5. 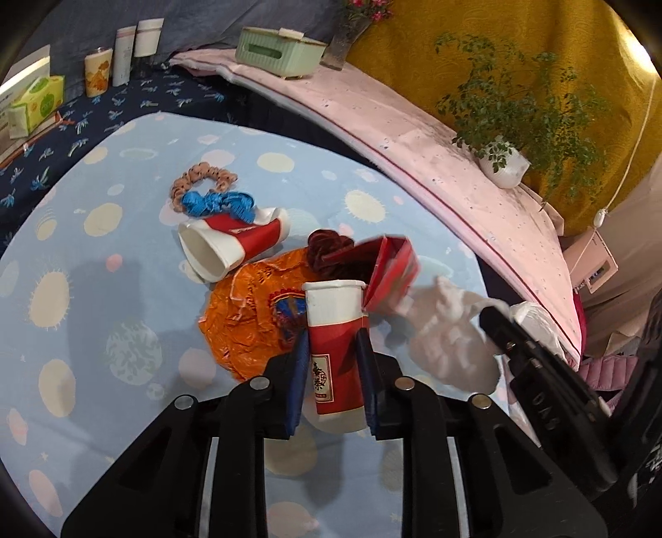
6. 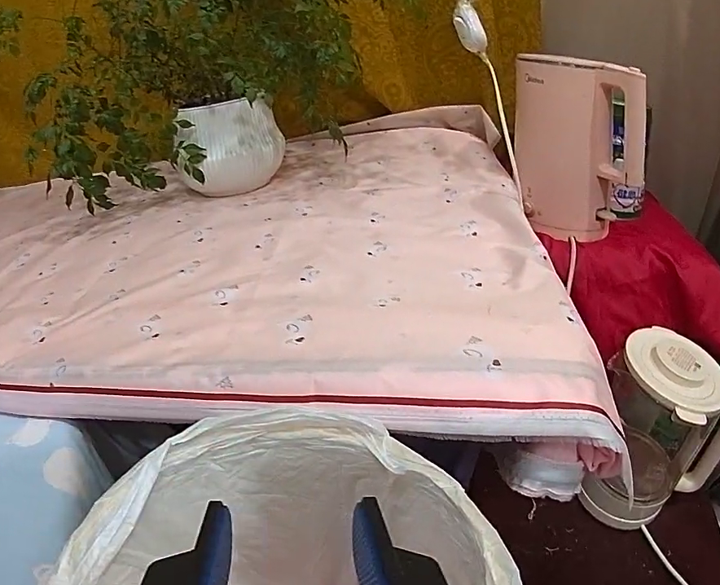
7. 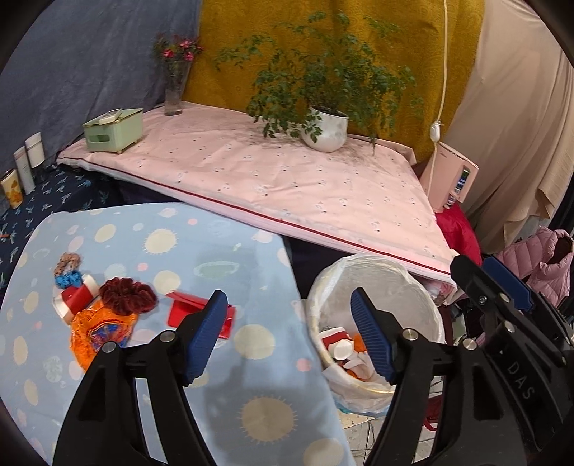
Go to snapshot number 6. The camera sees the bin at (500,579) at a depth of 20 centimeters.
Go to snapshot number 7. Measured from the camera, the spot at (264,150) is 63 centimeters away.
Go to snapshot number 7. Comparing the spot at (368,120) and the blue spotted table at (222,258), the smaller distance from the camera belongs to the blue spotted table at (222,258).
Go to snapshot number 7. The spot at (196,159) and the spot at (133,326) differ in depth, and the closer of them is the spot at (133,326).
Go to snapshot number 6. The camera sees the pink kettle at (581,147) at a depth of 59 centimeters.
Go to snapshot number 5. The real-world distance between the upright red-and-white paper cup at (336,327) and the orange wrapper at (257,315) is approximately 8 centimeters.
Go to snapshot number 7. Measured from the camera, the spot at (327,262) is 44 centimeters away.
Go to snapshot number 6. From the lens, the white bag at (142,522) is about 26 centimeters away.
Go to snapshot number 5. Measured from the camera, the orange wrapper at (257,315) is 17 centimeters away.
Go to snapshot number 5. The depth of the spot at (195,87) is 47 centimeters.
